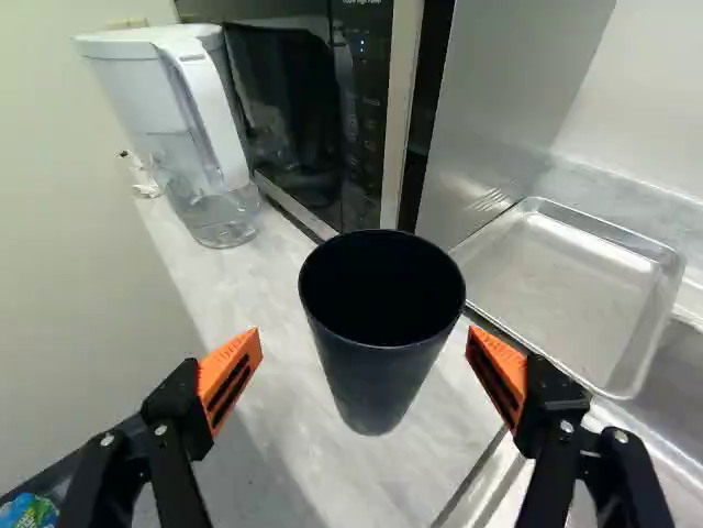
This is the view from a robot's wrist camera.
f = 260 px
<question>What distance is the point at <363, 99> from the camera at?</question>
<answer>About 20.6cm</answer>
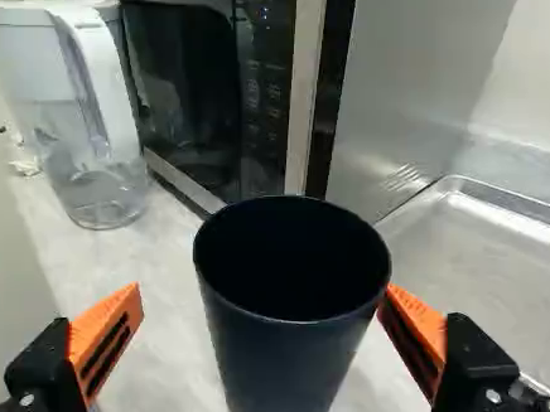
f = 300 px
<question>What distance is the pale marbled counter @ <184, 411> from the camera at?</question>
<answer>About 22.5cm</answer>
